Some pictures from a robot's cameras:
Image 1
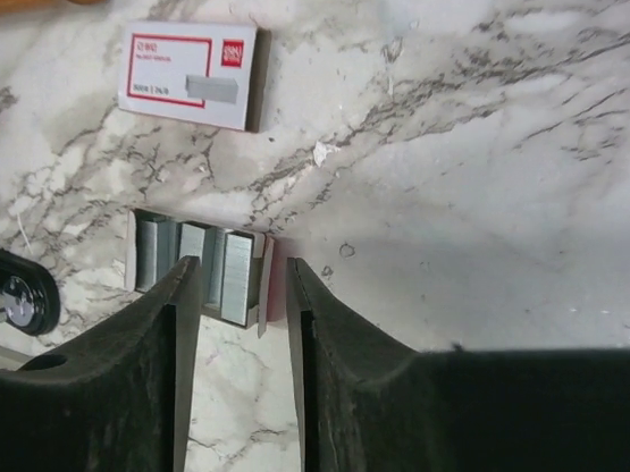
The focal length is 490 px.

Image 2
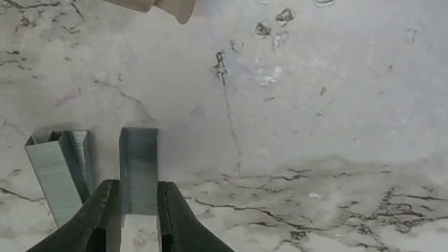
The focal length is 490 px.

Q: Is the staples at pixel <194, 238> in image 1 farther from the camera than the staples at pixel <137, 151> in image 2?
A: Yes.
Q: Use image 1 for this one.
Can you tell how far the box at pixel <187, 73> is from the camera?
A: 19.9 cm.
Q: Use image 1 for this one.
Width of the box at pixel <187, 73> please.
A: 3.9 cm.
